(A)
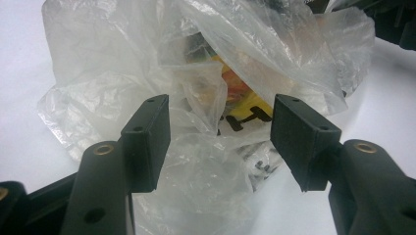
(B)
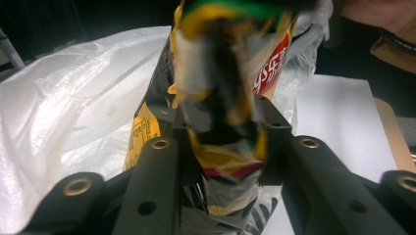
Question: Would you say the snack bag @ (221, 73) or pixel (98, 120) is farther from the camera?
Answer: pixel (98, 120)

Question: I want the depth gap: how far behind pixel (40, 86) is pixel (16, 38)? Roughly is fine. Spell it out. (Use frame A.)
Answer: four centimetres

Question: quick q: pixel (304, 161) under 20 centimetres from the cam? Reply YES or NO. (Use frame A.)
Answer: YES

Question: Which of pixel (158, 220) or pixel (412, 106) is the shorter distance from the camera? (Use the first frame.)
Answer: pixel (158, 220)

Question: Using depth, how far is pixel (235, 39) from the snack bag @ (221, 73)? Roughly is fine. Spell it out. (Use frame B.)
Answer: one centimetre

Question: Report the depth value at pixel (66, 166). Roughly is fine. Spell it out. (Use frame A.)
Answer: fourteen centimetres

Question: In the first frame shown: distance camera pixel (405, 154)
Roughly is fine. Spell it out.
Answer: nineteen centimetres

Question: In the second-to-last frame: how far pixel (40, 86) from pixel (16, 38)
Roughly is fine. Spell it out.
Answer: eight centimetres

